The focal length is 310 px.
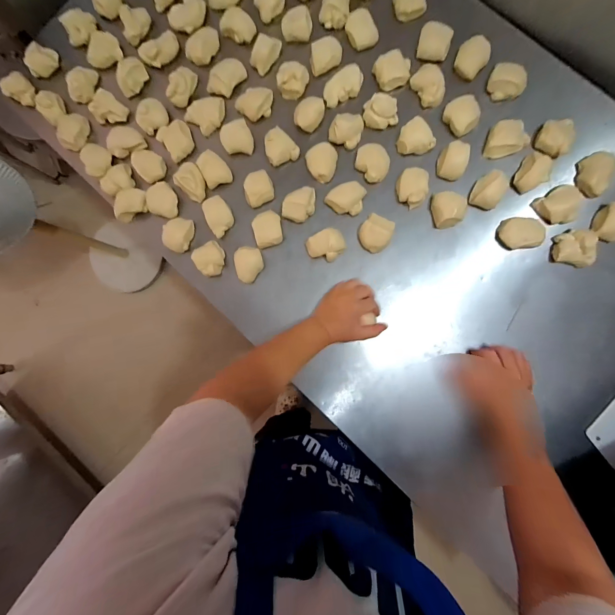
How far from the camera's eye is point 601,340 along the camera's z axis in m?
0.557

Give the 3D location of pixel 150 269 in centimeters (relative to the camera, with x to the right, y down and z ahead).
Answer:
(-79.6, -19.4, 154.9)

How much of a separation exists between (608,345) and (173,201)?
0.868 m

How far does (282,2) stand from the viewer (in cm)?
63.8

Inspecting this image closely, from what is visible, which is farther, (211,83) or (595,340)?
(211,83)

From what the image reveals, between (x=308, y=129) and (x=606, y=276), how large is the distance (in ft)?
2.028

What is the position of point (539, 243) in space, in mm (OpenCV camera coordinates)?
(417, -115, 550)

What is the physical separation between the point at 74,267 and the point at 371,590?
1.720m

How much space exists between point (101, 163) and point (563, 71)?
0.947 metres

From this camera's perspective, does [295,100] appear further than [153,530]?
Yes

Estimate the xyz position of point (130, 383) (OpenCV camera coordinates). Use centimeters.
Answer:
(-93.9, 40.1, 162.4)

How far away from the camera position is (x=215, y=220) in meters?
0.595

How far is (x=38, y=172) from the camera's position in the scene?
5.142 ft

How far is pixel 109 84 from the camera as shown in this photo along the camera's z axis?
688 millimetres

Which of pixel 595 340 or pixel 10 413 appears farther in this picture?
pixel 10 413

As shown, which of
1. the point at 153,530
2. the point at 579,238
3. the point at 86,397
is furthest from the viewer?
the point at 86,397

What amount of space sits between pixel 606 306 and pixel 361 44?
0.679m

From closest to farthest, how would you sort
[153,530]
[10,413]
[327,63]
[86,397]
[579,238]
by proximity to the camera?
[153,530], [579,238], [327,63], [10,413], [86,397]

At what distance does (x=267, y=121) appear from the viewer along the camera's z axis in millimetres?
625

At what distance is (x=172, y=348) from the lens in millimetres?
1688

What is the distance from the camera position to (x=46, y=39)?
2.190ft

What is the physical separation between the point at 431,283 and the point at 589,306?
0.283 meters

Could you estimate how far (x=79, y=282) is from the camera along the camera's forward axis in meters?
1.472
